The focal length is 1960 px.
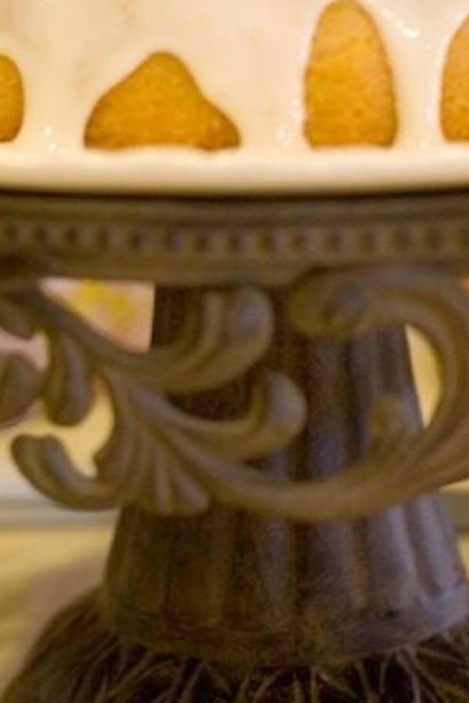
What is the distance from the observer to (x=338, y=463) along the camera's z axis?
714 millimetres

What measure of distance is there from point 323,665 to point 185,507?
165 mm

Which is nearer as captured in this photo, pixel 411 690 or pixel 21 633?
pixel 411 690

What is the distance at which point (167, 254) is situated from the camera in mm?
555

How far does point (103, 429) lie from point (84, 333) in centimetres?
49

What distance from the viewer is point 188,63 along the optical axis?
1.97 feet

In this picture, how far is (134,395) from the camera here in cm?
58

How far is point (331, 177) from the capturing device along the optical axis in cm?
54

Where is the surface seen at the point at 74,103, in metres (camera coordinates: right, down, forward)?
(-0.05, -0.08, 0.61)

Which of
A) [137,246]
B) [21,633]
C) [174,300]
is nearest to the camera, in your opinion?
[137,246]

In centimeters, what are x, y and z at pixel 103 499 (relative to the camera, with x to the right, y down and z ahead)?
(-4, 4, 59)

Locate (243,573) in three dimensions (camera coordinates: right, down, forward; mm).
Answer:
(3, 81, 731)

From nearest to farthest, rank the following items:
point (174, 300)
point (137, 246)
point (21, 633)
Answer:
point (137, 246), point (174, 300), point (21, 633)

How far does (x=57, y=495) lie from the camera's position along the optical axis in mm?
594

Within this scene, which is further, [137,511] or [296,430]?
[137,511]

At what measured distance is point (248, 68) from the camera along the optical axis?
23.5 inches

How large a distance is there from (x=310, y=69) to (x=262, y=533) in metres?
0.20

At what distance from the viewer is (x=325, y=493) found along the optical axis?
1.93ft

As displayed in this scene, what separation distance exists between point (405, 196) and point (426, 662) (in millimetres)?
245

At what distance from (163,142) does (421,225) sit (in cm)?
9

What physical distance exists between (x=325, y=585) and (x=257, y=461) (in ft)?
0.19

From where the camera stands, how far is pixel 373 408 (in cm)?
59

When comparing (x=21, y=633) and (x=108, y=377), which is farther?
(x=21, y=633)
